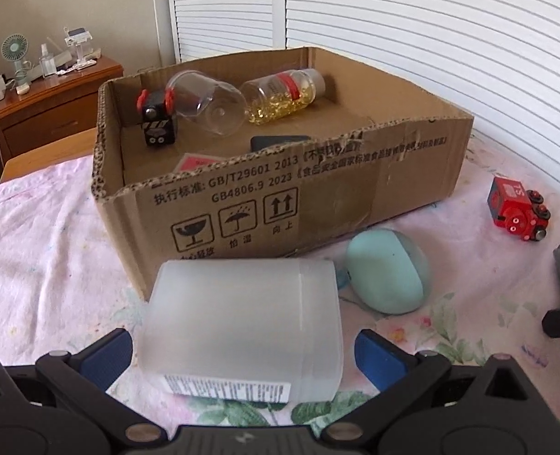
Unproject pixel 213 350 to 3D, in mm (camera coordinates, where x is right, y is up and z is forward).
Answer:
(-25, -47, 124)

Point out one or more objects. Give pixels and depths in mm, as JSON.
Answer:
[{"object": "frosted jar", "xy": [243, 324], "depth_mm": 130}, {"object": "bed", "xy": [32, 237], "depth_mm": 223}, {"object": "cardboard box", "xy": [340, 200], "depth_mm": 197}]

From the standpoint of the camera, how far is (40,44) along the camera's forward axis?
942mm

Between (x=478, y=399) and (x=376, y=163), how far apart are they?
150mm

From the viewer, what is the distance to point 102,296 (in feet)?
0.60

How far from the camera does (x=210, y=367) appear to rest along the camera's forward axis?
0.400 feet

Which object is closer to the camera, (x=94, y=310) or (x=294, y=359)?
(x=294, y=359)

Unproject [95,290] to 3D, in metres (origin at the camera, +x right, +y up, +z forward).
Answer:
(-0.114, -0.038, 0.187)

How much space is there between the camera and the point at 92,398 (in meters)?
0.06

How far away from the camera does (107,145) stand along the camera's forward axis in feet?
0.62

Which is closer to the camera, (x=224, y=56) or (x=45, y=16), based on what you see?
(x=224, y=56)

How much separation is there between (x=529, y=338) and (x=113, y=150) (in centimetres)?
30.9

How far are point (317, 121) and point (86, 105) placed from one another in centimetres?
89.3

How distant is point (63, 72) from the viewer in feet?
2.98

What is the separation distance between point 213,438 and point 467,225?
0.823 ft

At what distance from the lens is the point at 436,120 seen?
0.638 ft

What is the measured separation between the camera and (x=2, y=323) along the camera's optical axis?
16.1 centimetres
